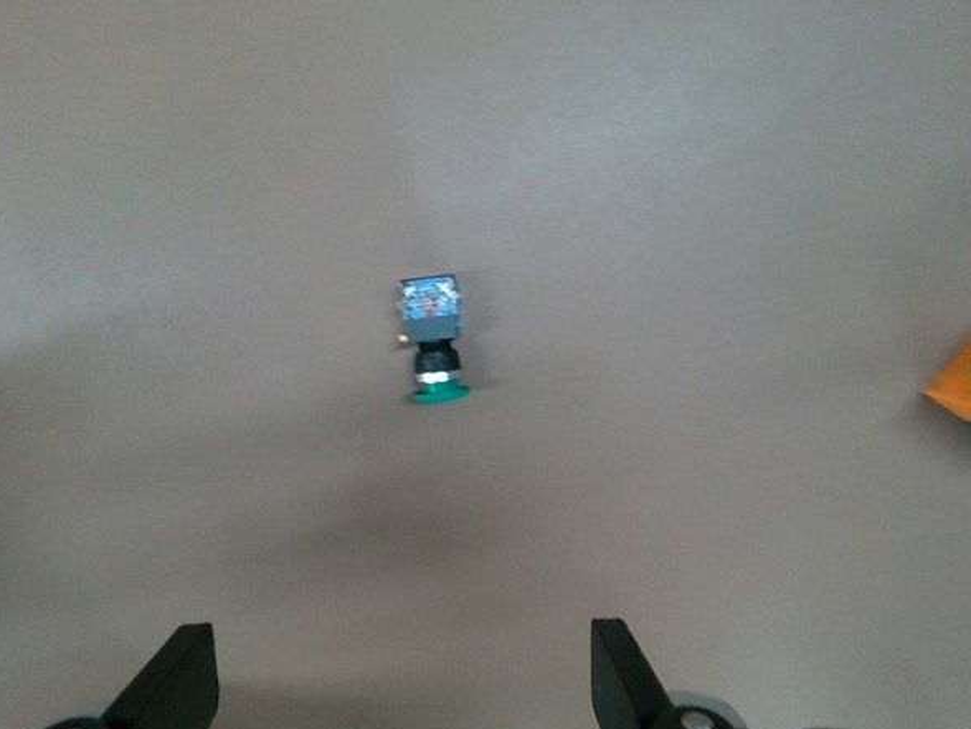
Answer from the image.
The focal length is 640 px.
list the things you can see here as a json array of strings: ["push-button-like part with a green cap", "orange object at the right edge", "two black gripper fingers", "grayish surface"]
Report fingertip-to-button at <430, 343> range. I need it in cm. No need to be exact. 25 centimeters
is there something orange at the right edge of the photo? yes, there is
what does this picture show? a small push-button-like part with a green cap lies on a plain grayish surface, with an orange object cut off at the right edge and two black gripper fingers at the bottom.
